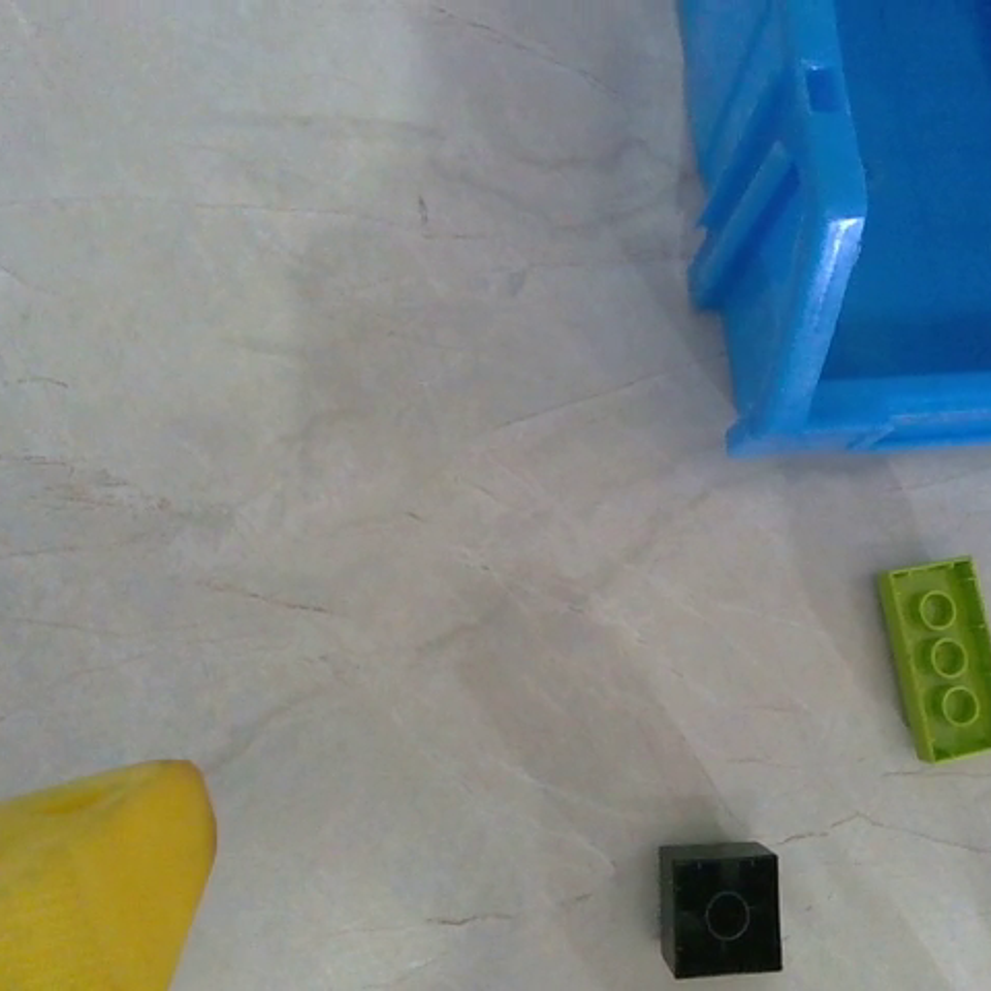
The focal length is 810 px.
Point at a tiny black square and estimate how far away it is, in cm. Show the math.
Position in the image: (719, 886)
Edge pixels: (662, 912), (778, 907)
Apparent size = sqrt((778 - 662)^2 + (912 - 907)^2) = 116 px
Real size ≈ 3.4 cm
Depth = focal length * real size / apparent size = 810 * 3.4 / 116 = 23.7 cm
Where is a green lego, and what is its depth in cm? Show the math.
Position in the image: (954, 696)
Edge pixels: (922, 566), (967, 755)
Apparent size = sqrt((967 - 922)^2 + (755 - 566)^2) = 194 px
Real size ≈ 6.3 cm
Depth = focal length * real size / apparent size = 810 * 6.3 / 194 = 26.3 cm
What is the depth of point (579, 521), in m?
0.27
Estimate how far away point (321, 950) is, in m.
0.23
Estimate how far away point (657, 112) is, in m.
0.30
